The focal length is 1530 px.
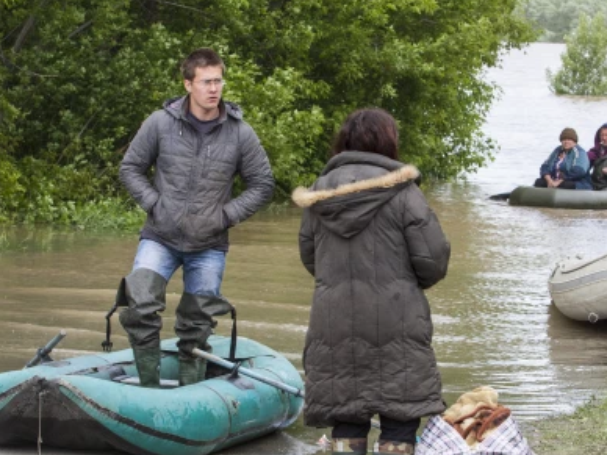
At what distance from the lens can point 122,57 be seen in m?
19.7

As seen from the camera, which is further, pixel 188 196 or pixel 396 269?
pixel 188 196

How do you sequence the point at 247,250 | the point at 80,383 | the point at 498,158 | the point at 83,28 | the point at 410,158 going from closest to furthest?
the point at 80,383 → the point at 247,250 → the point at 83,28 → the point at 410,158 → the point at 498,158

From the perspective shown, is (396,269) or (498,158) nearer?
(396,269)

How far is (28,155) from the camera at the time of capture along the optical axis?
19.3 m

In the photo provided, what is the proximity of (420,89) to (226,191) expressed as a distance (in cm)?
1683

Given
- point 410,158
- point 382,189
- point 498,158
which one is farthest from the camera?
point 498,158

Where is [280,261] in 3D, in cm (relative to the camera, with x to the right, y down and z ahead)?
(-24, 36, 1584)

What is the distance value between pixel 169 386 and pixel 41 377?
1.26m

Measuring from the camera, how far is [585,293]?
12514 millimetres

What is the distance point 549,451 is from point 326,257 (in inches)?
97.3

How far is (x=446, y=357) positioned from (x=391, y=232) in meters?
5.13

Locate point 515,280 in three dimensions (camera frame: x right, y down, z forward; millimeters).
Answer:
(2170, 544, 15545)

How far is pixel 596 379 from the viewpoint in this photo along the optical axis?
10498mm

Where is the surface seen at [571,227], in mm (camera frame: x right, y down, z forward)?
(3698, -1, 20921)

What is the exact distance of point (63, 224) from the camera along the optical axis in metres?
17.9

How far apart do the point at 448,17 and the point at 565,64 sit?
37265 mm

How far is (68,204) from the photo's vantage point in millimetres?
18395

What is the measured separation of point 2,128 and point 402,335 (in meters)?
13.5

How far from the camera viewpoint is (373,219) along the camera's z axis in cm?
598

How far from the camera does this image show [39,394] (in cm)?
716

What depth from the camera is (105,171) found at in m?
19.6

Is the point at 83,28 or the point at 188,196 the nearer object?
the point at 188,196
